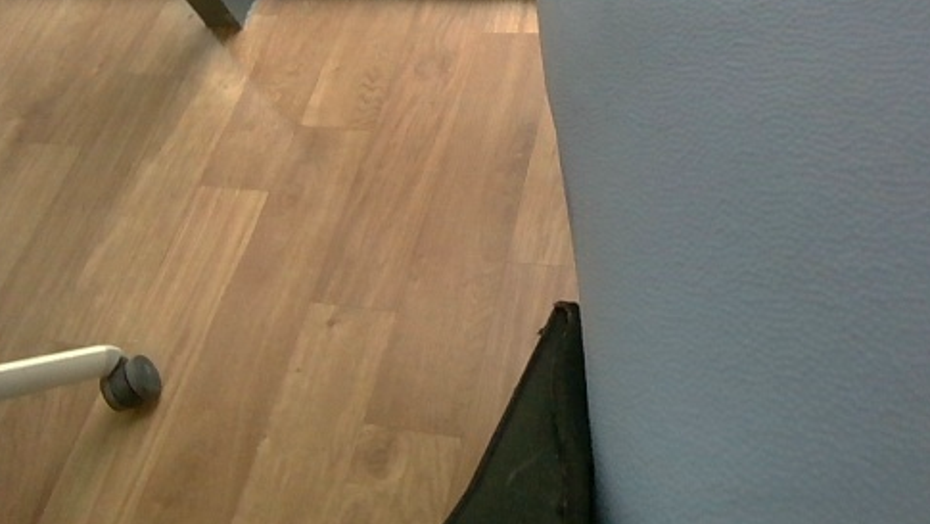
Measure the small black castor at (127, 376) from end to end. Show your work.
Physical size ≈ 4.8 cm
Edge pixels: (122, 360), (138, 405)
Size in pixels = √((138 − 122)² + (405 − 360)²) = 48 px
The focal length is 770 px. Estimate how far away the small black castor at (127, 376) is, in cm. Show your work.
Distance = focal length × physical size ÷ size in pixels = 770 × 4.8 ÷ 48 = 77.0 cm
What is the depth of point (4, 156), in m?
1.006
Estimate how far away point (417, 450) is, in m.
0.678
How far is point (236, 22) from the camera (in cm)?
106.9
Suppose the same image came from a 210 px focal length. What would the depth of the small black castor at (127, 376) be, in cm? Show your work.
Distance = focal length × physical size ÷ size in pixels = 210 × 4.8 ÷ 48 = 21.0 cm
